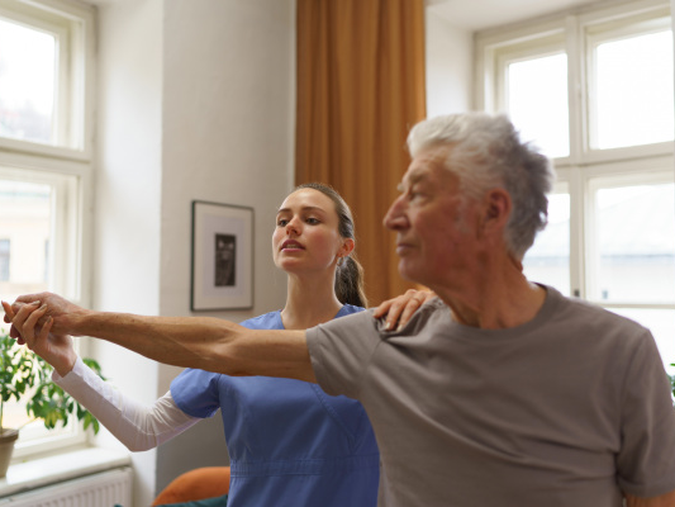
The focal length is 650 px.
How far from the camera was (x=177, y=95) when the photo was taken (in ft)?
10.3

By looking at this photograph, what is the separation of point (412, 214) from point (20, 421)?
9.04 ft

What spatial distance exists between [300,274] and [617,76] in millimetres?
2436

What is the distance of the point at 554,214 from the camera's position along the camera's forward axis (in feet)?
11.2

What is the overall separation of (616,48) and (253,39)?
1899 mm

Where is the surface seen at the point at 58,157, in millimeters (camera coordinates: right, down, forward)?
(-1348, -463, 3168)

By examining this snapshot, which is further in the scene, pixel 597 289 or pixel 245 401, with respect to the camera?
pixel 597 289

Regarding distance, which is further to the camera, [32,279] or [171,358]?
[32,279]

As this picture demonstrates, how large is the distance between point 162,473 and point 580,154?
101 inches

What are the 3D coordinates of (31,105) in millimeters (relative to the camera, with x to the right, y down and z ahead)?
(-1482, -714, 3169)

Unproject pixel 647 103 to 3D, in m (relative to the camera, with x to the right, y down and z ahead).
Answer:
(1.52, -0.74, 3.14)

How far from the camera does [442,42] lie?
344cm

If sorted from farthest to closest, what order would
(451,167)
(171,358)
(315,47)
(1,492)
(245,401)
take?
(315,47)
(1,492)
(245,401)
(171,358)
(451,167)

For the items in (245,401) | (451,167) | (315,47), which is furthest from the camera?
(315,47)

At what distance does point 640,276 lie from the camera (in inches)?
124

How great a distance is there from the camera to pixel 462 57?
3585 mm

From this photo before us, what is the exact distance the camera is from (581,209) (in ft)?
10.7

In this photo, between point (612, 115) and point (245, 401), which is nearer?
point (245, 401)

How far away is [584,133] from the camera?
3275 millimetres

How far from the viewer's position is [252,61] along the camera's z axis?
3547mm

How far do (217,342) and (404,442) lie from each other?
1.25 feet

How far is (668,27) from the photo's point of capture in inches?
122

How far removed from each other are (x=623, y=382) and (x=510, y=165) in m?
0.34
